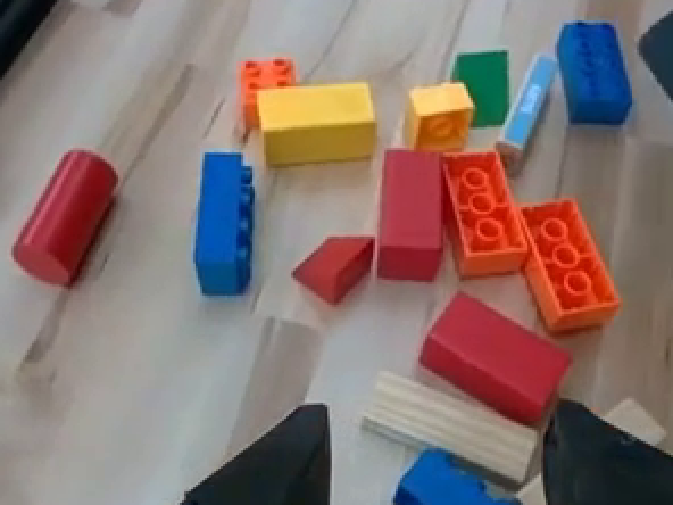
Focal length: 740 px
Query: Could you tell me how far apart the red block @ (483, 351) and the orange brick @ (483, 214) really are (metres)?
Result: About 0.081 m.
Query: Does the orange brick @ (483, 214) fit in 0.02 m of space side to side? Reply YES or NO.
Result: NO
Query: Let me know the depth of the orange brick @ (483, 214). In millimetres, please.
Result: The depth is 374 mm.
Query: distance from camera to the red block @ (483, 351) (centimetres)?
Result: Its depth is about 33.0 cm.
